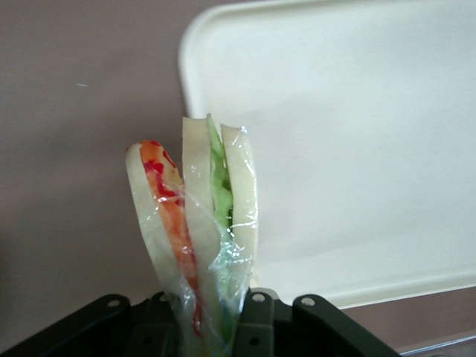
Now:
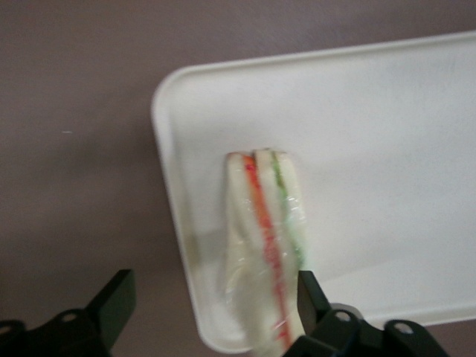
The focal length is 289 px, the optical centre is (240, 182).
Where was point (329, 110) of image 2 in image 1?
[369, 62]
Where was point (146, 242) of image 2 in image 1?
hidden
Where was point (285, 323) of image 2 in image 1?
hidden
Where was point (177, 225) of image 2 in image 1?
hidden
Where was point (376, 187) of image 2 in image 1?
[412, 147]
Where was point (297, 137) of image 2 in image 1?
[335, 93]
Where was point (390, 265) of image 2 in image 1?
[421, 229]
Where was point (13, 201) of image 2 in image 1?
[30, 165]
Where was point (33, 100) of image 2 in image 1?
[51, 50]
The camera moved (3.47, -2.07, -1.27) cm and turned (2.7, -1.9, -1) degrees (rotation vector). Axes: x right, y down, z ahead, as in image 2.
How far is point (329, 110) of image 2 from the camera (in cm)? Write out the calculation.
Match in image 1: (369, 62)
Lens distortion: small
With the camera's turn undone = (369, 62) rotated by (-2.7, 1.9, 1) degrees = (380, 78)
Disparity in x = 380 − 329 = 51 px
Pixels from centre = 380 − 240 = 140 px
Depth = (focal length × move right − pixels from centre × move ahead) ÷ disparity = (289 × 3.47 − 140 × (-1.27)) ÷ 51 = (1002.83 − (-177.8)) ÷ 51 = 1180.63 ÷ 51 = 23.1 cm
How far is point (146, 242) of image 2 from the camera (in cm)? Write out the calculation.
Match in image 1: hidden, so can't triangulate
Depth by eye ≈ 25.5 cm
